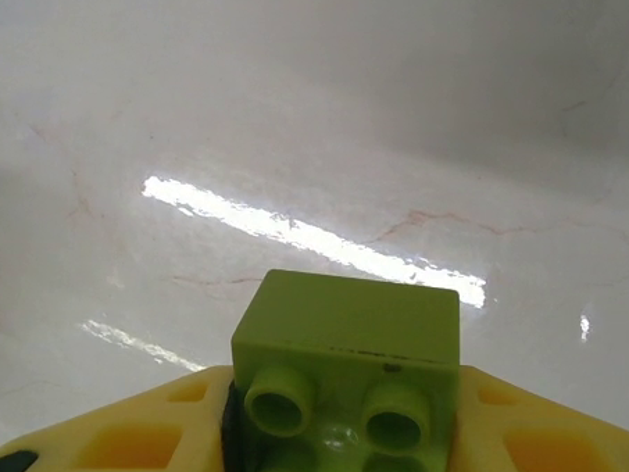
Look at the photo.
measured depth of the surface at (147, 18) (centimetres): 14.1
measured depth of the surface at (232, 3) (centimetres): 13.2
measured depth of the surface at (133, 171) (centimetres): 16.5
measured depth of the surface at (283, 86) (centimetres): 13.8
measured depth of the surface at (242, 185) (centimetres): 15.5
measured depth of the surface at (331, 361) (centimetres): 7.6
